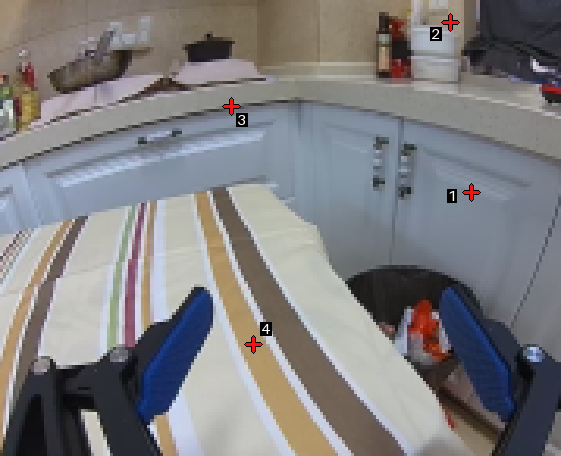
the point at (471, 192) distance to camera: 45.9 cm.
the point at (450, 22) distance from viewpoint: 81.3 cm.
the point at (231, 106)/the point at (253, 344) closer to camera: The point at (253, 344).
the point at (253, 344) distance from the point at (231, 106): 67.1 cm.
